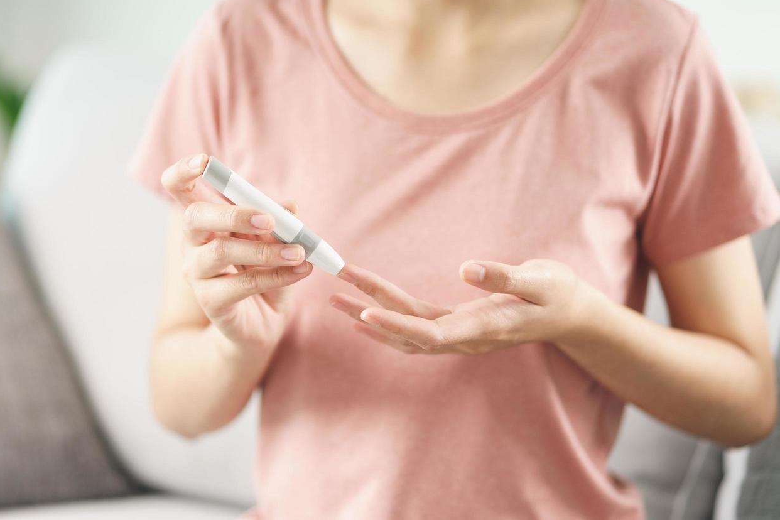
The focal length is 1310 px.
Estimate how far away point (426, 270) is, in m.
0.870
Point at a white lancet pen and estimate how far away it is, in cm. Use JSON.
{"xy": [279, 213], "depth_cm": 76.9}
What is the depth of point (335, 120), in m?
0.909
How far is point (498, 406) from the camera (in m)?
0.875
